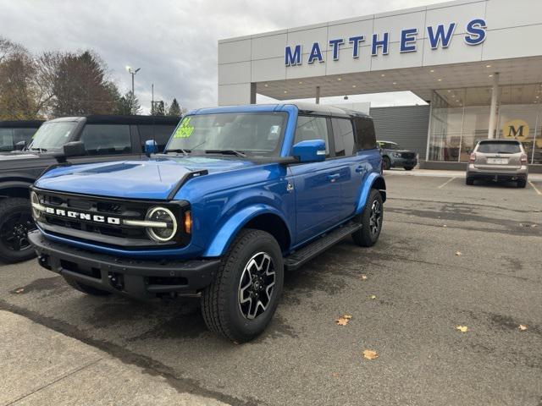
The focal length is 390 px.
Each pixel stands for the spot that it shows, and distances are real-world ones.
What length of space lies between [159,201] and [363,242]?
12.8 feet

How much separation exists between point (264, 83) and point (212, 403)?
2201 cm

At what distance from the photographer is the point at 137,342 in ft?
10.2

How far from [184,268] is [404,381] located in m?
1.64

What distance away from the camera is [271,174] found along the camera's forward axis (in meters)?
3.37

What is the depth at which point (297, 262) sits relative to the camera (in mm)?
3623

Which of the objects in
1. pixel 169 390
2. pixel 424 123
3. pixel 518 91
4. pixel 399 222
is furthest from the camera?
pixel 424 123

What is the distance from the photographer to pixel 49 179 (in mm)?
3217

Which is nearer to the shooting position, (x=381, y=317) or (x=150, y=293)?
(x=150, y=293)

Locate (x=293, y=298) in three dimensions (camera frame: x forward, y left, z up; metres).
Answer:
(3.95, -0.23, -0.97)

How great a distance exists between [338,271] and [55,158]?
13.5 feet

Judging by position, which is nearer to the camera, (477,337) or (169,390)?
(169,390)

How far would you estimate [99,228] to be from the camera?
281 centimetres

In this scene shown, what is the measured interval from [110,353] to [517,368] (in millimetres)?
2968

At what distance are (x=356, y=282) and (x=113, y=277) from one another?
2701mm

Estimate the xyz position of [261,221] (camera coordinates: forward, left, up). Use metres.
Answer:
(3.36, 0.08, -0.16)

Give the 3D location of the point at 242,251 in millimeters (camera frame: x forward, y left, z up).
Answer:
(2871, 209, -359)

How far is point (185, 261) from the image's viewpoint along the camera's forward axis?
2629 millimetres

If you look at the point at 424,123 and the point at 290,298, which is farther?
the point at 424,123

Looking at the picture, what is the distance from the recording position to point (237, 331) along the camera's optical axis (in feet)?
9.51

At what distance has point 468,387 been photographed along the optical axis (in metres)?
2.54

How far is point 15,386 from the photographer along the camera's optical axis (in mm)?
2549

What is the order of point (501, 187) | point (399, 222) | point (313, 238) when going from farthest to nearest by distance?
1. point (501, 187)
2. point (399, 222)
3. point (313, 238)
